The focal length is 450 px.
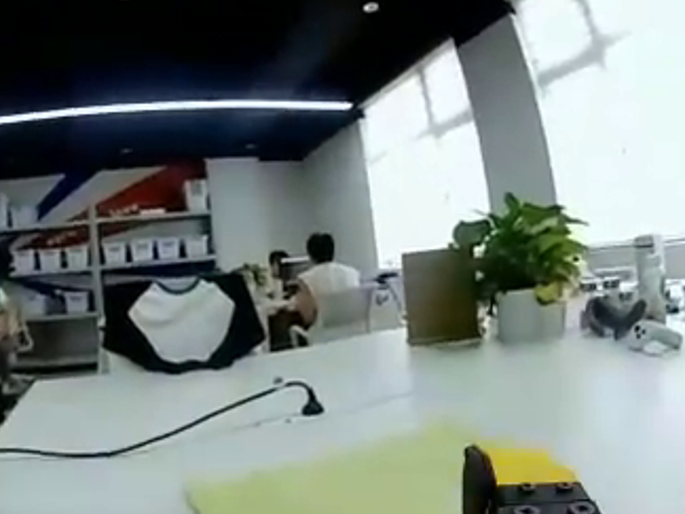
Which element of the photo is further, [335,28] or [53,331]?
[53,331]

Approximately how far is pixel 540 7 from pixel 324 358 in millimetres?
2796

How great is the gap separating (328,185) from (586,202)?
3.584 m

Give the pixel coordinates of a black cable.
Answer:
(170, 432)

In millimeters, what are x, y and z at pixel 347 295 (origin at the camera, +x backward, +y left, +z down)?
(-3046, -39, 257)

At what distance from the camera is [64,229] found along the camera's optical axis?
14.930ft

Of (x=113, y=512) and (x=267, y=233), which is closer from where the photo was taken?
(x=113, y=512)

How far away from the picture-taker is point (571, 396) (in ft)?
2.040

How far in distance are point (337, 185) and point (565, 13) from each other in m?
3.576

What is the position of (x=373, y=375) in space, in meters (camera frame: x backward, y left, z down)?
(-0.946, -0.074, 0.254)

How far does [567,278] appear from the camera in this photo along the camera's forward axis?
1067 mm

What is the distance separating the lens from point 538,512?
0.080 metres

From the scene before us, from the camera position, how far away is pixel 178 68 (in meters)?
3.329

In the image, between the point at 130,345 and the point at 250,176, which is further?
the point at 250,176

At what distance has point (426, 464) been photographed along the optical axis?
1.561 feet

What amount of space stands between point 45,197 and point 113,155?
1027 millimetres

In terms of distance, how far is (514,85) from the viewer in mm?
2848

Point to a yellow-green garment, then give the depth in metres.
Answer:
[347,506], 0.396 metres

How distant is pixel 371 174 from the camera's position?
4825mm
